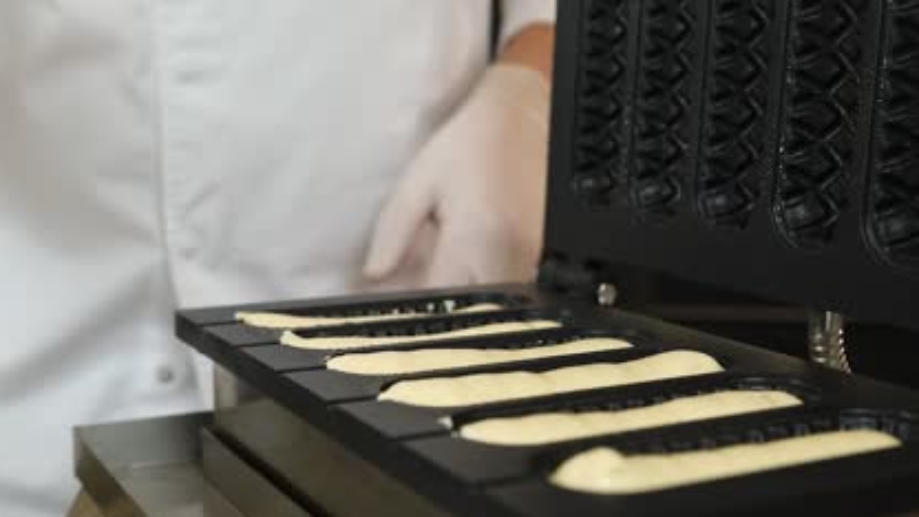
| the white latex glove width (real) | 0.081 m |
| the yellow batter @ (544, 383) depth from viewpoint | 0.744 m |
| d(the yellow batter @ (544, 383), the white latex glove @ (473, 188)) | 0.382 m |
